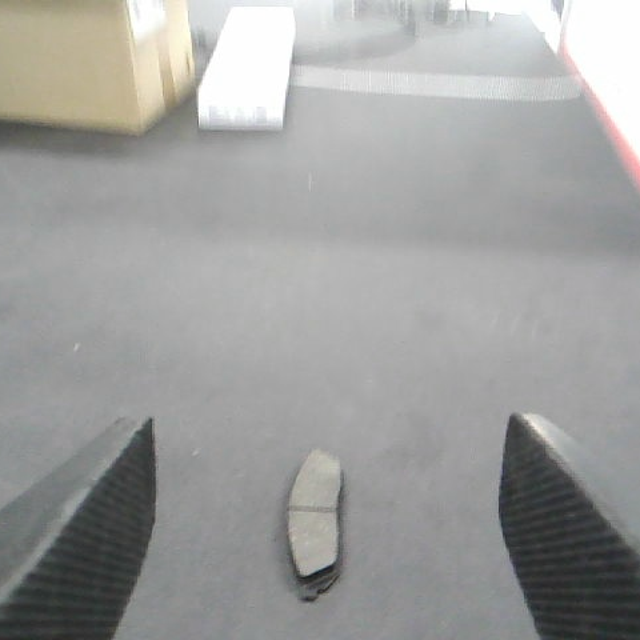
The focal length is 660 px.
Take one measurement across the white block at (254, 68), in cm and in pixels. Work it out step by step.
Physical size ≈ 14.9 cm
Edge pixels: (209, 63), (288, 72)
Size in pixels = sqrt((288 - 209)^2 + (72 - 63)^2) = 80 px
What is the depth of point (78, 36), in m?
0.99
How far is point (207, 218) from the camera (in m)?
0.83
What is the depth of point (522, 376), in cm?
58.6
